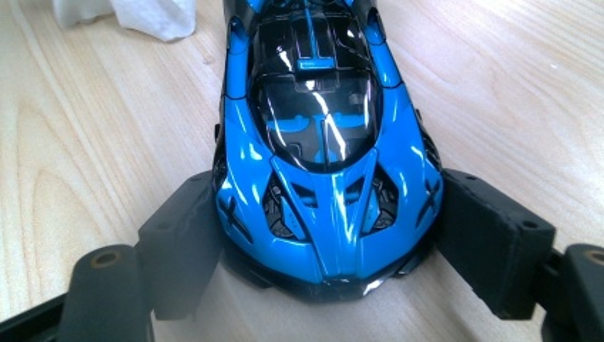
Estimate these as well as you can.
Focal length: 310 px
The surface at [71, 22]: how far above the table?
The surface at [71, 22] is 0.0 cm above the table.
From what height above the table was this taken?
The camera is 10.1 cm above the table.
